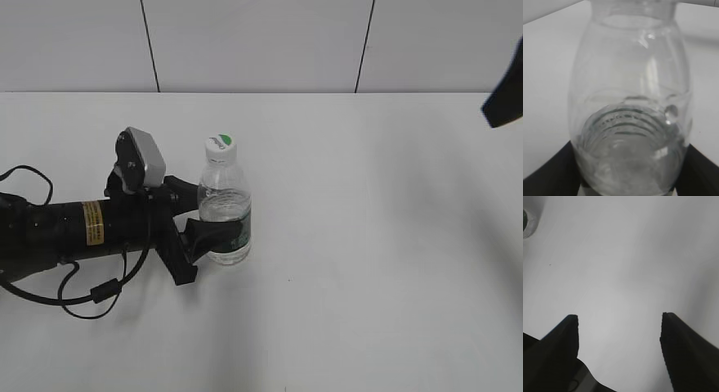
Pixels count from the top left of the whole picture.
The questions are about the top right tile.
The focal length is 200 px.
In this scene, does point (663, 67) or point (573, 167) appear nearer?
point (573, 167)

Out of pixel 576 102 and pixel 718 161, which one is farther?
pixel 576 102

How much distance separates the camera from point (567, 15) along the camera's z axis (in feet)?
1.605

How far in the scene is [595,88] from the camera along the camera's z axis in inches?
10.80

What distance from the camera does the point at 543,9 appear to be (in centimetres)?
47.3

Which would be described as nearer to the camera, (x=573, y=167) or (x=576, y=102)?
(x=573, y=167)

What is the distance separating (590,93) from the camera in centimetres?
26.5

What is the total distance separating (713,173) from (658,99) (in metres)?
0.180

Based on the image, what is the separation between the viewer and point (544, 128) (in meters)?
0.219

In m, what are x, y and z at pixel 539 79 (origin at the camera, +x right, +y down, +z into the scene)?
(-0.115, -0.026, 0.286)

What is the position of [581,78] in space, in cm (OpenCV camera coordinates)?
(-5.7, -2.9, 29.2)

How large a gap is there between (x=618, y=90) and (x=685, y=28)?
26.3cm

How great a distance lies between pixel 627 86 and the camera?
0.275 m

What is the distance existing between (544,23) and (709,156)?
1.375 feet

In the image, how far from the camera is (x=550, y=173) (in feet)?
0.267

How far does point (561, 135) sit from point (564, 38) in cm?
24.1

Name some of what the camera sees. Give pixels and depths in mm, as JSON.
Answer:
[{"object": "bottle", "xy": [629, 102], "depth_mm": 250}]

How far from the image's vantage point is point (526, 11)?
0.430 m
